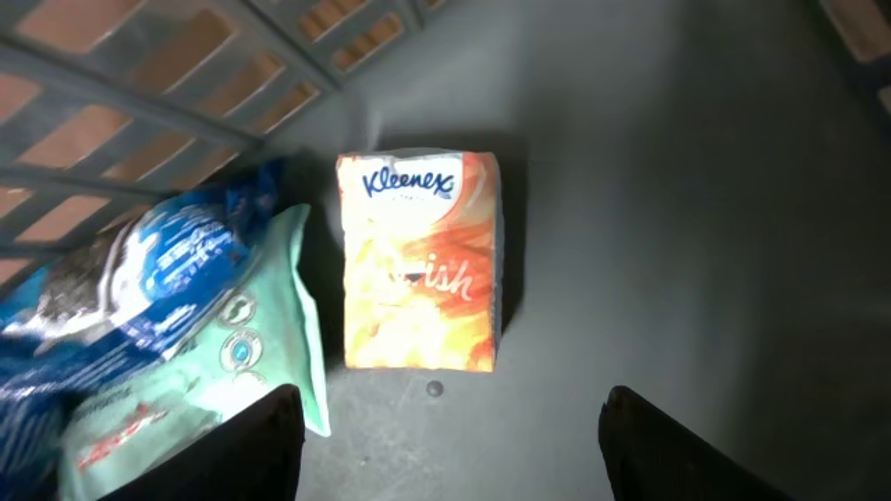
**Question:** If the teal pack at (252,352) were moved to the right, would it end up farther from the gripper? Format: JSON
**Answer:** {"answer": false}

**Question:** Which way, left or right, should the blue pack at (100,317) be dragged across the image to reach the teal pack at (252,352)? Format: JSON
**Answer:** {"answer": "right"}

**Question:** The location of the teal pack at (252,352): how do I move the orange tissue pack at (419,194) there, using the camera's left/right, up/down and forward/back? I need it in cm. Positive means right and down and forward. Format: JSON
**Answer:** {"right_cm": -5.6, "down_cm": 5.3, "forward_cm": 0.2}

